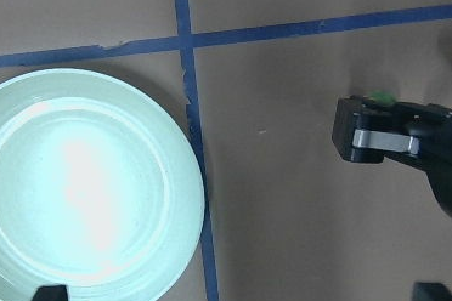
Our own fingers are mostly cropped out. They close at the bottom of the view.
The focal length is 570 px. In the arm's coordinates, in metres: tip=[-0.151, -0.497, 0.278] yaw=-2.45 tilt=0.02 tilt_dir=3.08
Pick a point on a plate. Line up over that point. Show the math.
Plate: at (69, 193)
Going straight down, the gripper lands at: (217, 133)
Error right in the image ≈ -0.114 m
Error up in the image ≈ -0.044 m
Image right, in the arm's axes = (cos(yaw), sin(yaw)) = (cos(-2.45), sin(-2.45)) = (-0.770, -0.638)
Image up, in the arm's axes = (-sin(yaw), cos(yaw)) = (0.638, -0.770)
Move = error right · image right + error up · image up = -0.114 · (-0.770, -0.638) + (-0.044) · (0.638, -0.770) = (0.060, 0.107) m
Goal = tip + move = (-0.151, -0.497) + (0.060, 0.107) = (-0.091, -0.390) m
Length of the move = √(0.060² + 0.107²) = 0.123 m
Lined up already (within 0.02 m)? 0.123 ≥ 0.02, so no
